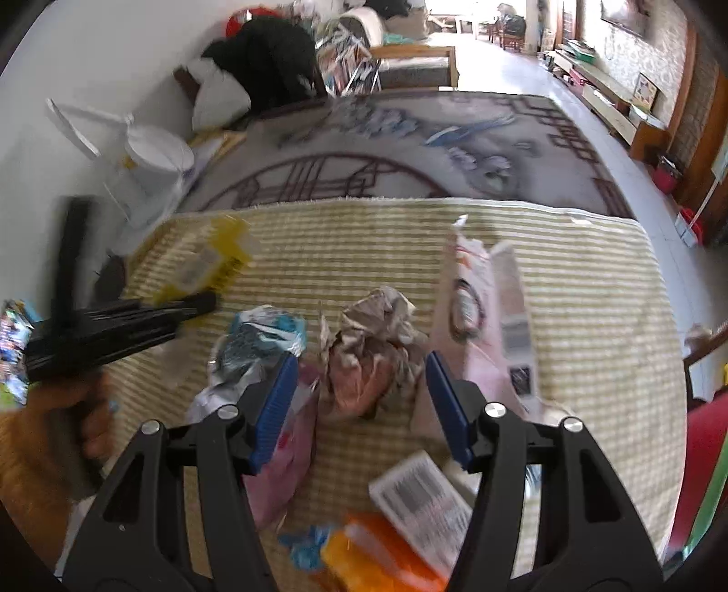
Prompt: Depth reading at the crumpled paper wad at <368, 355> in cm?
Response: 16.4

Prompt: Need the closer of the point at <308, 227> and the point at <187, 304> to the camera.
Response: point at <187, 304>

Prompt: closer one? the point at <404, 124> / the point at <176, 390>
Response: point at <176, 390>

